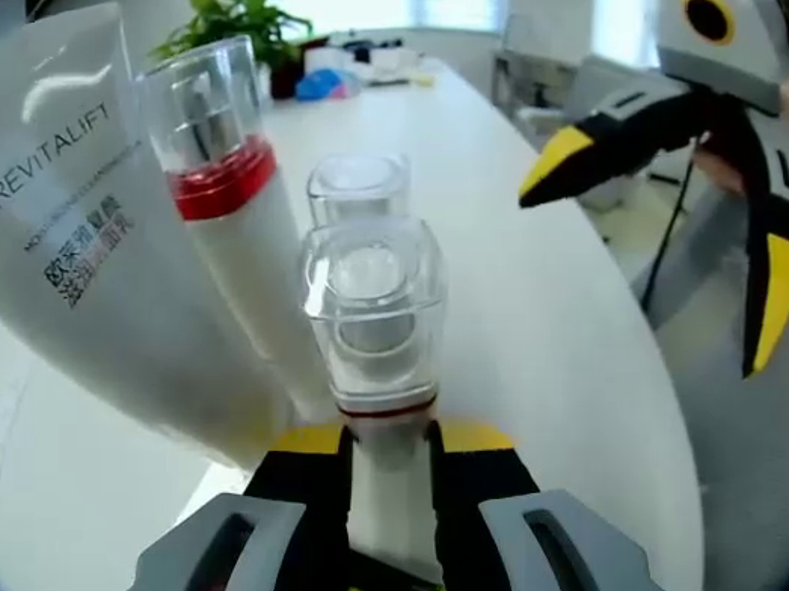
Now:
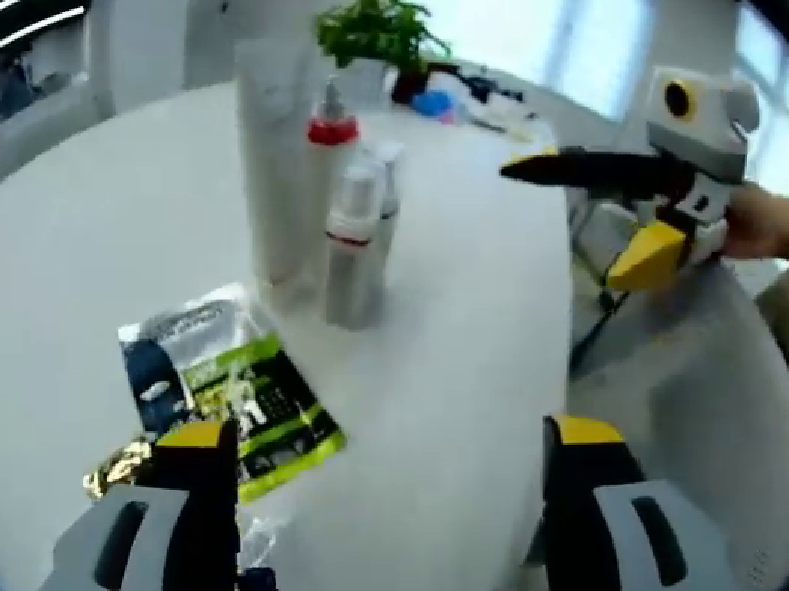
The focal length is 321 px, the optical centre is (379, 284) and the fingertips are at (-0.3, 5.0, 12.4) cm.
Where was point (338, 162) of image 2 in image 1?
[262, 225]
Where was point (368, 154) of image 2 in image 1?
[324, 198]
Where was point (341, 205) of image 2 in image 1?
[354, 357]
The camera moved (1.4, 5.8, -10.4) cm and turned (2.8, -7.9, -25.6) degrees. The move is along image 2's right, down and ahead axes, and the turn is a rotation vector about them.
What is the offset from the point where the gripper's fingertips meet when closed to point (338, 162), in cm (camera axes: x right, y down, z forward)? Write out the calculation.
Same point in image 1: (262, 225)
Lens distortion: too large to triangulate
Depth by eye ≈ 20.5 cm
Right of the camera ≈ -2.7 cm
Down from the camera ≈ -8.3 cm
From the fingertips = (right, down, depth) - fingertips = (-2.7, -8.3, 20.5) - (-0.3, 5.0, 12.4) = (-2.4, -13.3, 8.1) cm
Between the fingers? no
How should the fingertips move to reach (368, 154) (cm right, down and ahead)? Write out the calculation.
Same point in image 1: (324, 198)
Lens distortion: too large to triangulate
Depth by eye ≈ 19.2 cm
Right of the camera ≈ -0.7 cm
Down from the camera ≈ -8.3 cm
From the fingertips = (right, down, depth) - fingertips = (-0.7, -8.3, 19.2) - (-0.3, 5.0, 12.4) = (-0.4, -13.3, 6.8) cm
Between the fingers? no
